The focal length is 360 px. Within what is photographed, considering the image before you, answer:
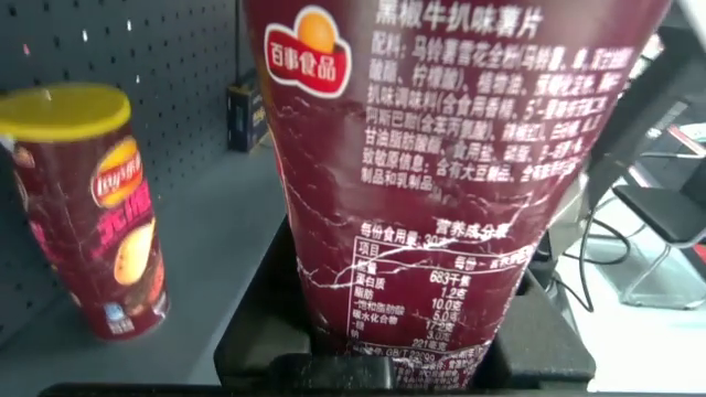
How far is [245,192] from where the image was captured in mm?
514

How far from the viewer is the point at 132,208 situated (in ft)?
0.867

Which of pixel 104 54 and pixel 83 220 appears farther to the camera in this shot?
pixel 104 54

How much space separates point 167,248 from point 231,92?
24.9 centimetres

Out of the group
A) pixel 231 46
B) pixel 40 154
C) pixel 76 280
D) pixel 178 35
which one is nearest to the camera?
pixel 40 154

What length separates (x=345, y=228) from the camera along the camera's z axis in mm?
61

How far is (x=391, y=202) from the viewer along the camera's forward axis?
5.6 centimetres

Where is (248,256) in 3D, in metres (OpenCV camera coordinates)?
(-0.122, 0.062, 0.423)

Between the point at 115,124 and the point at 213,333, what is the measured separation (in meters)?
0.205

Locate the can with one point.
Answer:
[442, 165]

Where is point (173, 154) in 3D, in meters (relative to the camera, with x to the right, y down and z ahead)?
(-0.220, -0.060, 0.443)

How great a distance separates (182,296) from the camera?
0.356 metres

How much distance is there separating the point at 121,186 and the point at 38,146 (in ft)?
0.178

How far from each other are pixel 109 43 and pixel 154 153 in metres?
0.128

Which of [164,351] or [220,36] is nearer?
[164,351]

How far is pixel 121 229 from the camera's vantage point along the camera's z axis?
25.9 centimetres

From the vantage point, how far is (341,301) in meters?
0.071

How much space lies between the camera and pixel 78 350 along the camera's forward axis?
0.958ft
